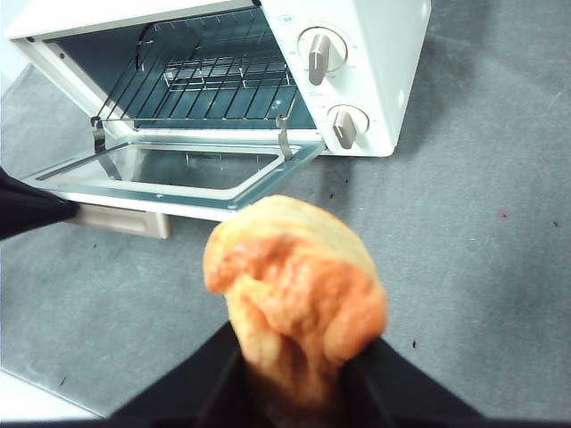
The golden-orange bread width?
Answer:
Best guess: 3.3 cm.
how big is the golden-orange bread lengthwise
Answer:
4.9 cm end to end.
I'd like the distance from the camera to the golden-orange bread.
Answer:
Depth: 8.2 cm.
